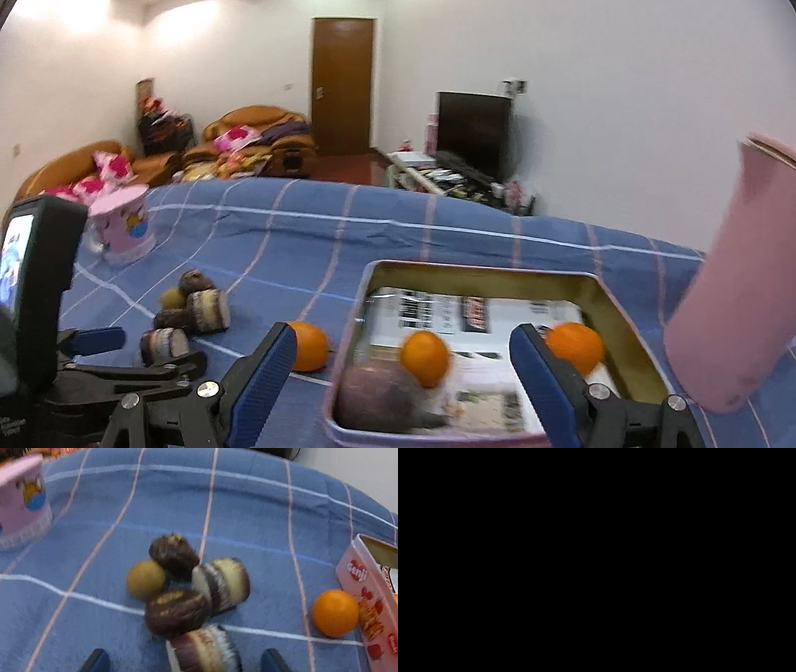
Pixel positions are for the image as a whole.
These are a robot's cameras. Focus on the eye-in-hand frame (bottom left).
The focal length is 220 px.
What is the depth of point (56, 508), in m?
0.239
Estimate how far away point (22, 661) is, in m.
0.112
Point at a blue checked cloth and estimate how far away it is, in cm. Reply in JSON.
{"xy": [226, 498], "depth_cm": 22.2}
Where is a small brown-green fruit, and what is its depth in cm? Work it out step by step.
Position in the image: (145, 578)
Edge pixels: (130, 594), (159, 565)
Size in pixels = sqrt((159 - 130)^2 + (594 - 565)^2) = 41 px
Real size: about 2.8 cm
Distance = focal length * real size / size in pixels = 220 * 2.8 / 41 = 15.0 cm
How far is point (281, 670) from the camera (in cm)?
8.8
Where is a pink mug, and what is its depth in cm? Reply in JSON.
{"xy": [12, 505], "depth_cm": 15.8}
